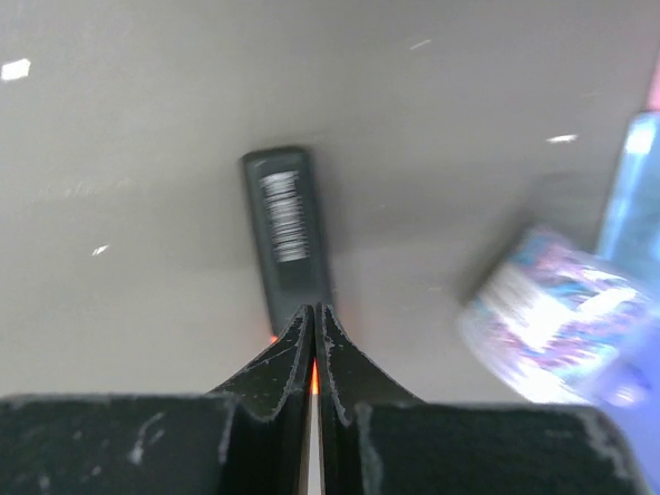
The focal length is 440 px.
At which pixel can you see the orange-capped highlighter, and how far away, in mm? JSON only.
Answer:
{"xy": [287, 223], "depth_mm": 154}

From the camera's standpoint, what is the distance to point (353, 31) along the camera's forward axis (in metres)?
0.137

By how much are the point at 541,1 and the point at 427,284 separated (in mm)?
111

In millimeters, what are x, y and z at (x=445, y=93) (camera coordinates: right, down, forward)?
(40, -53, 152)

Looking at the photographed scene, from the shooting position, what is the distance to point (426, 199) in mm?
171

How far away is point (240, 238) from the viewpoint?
16.5cm

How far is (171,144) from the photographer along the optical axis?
14.4 centimetres

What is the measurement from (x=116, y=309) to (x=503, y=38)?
172 millimetres

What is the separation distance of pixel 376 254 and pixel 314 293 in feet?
0.101

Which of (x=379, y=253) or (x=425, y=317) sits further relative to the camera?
(x=425, y=317)

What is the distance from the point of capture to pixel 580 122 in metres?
0.166

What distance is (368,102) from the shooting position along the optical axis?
0.488 ft

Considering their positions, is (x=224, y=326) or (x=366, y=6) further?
(x=224, y=326)

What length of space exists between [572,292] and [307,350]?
0.337 ft

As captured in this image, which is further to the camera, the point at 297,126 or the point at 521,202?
the point at 521,202

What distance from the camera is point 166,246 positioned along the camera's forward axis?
161 millimetres

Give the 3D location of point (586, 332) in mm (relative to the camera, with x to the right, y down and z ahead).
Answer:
(92, 31, 155)

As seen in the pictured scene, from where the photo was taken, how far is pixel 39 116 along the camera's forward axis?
0.436 feet
